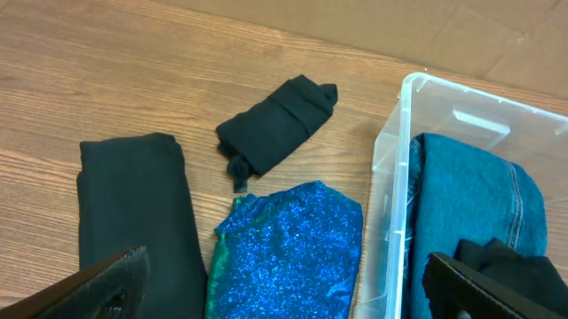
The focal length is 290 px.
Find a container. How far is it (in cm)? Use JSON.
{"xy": [521, 132], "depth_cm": 41.6}
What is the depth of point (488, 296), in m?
0.066
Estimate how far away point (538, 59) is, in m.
0.567
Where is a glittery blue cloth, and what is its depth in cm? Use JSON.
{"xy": [287, 256], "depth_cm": 32.0}
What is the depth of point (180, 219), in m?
0.341
